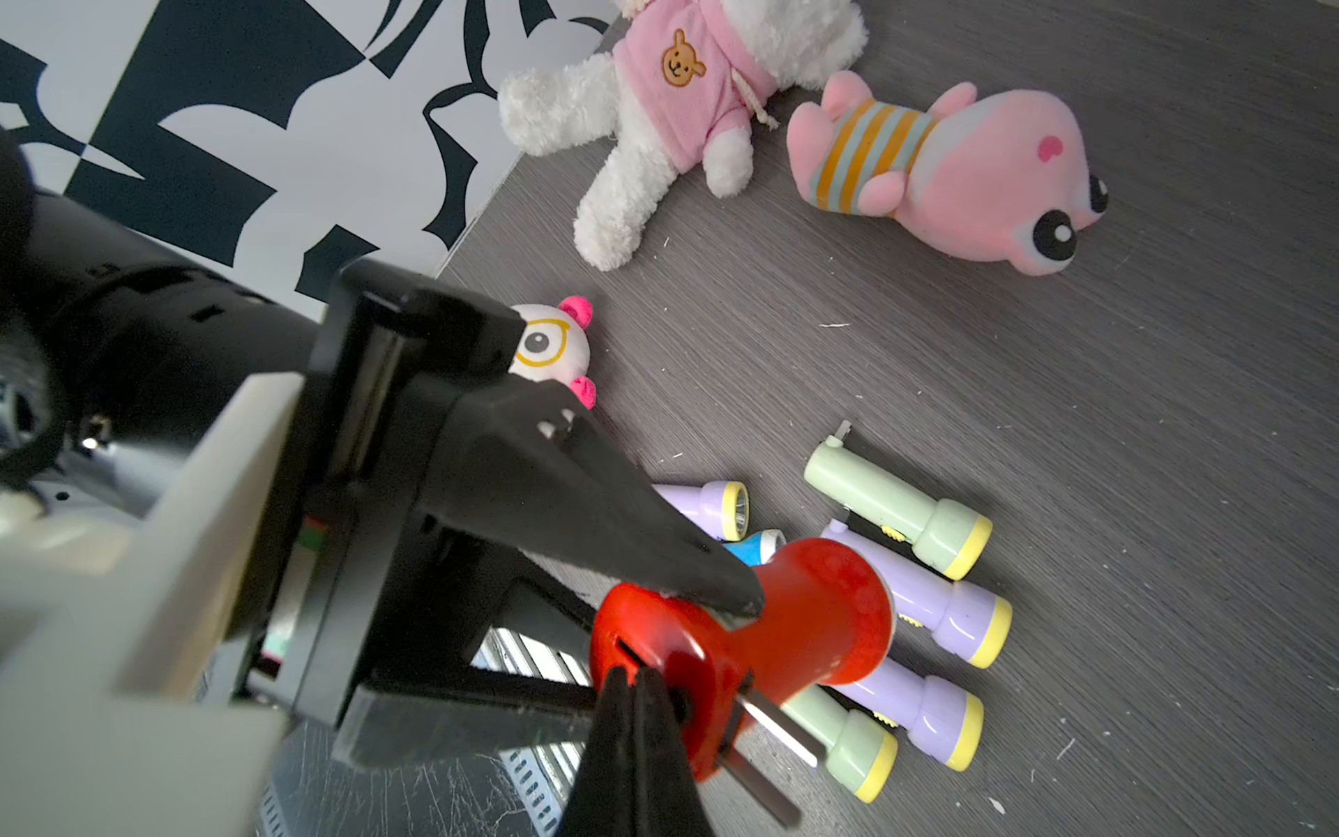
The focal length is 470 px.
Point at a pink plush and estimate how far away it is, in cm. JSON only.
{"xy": [973, 169], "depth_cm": 29.3}
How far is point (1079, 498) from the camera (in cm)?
31.8
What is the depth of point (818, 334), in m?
0.41
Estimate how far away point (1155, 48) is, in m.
0.34
